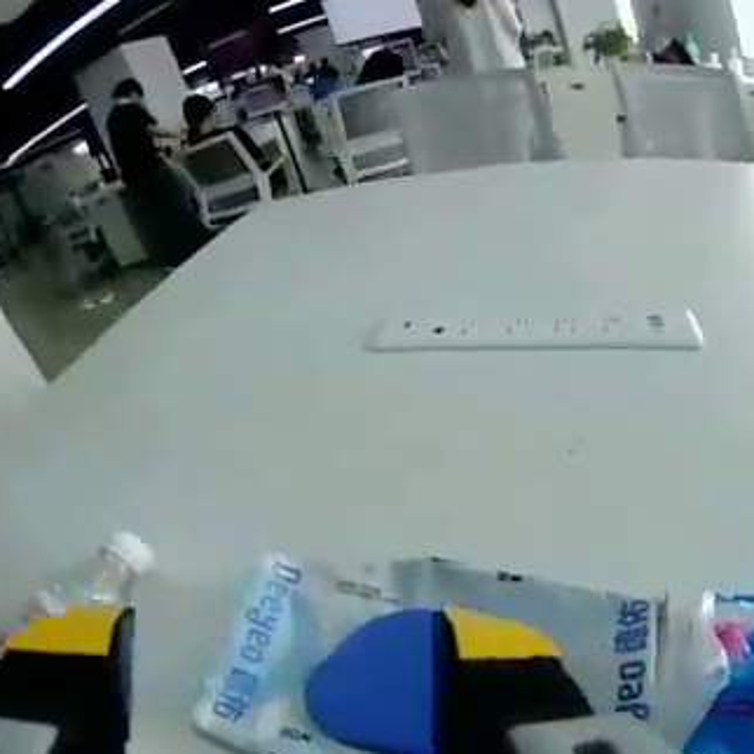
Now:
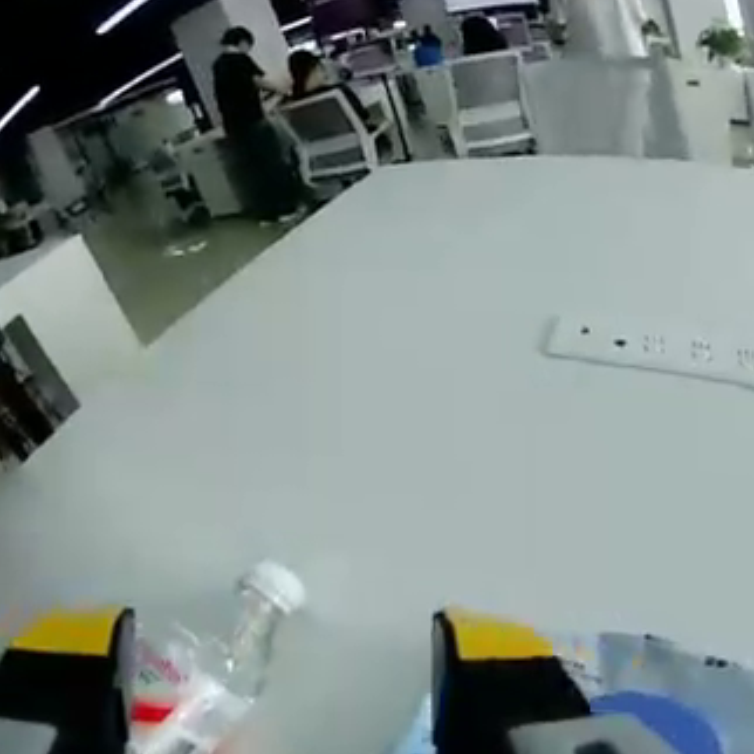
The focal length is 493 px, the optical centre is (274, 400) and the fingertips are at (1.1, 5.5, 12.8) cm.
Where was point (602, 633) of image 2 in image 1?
[395, 561]
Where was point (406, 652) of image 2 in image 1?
[236, 594]
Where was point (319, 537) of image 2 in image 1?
[175, 516]
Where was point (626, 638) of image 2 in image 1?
[415, 562]
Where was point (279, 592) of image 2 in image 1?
[131, 554]
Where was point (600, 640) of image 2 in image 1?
[392, 566]
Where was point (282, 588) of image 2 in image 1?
[133, 552]
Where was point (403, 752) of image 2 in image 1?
[224, 664]
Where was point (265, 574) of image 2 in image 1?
[121, 541]
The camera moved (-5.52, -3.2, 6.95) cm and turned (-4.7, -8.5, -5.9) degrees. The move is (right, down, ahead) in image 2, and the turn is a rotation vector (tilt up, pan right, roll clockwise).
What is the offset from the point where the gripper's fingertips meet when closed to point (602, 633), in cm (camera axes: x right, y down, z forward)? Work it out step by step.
Match in image 1: (395, 561)
Lens distortion: too large to triangulate
Estimated depth ≈ 16.4 cm
Right of the camera ≈ 14.5 cm
Down from the camera ≈ 10.3 cm
From the fingertips = (right, down, depth) − fingertips = (14.5, 10.3, 16.4) − (1.1, 5.5, 12.8) = (13.4, 4.8, 3.6) cm
If I closed now, would that point be between the fingertips? no
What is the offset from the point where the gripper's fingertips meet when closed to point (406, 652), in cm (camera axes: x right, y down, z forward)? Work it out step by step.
Match in image 1: (236, 594)
Lens distortion: too large to triangulate
Estimated depth ≈ 21.3 cm
Right of the camera ≈ 6.4 cm
Down from the camera ≈ 12.3 cm
From the fingertips = (right, down, depth) − fingertips = (6.4, 12.3, 21.3) − (1.1, 5.5, 12.8) = (5.3, 6.8, 8.5) cm
If I closed now, would that point be between the fingertips? no
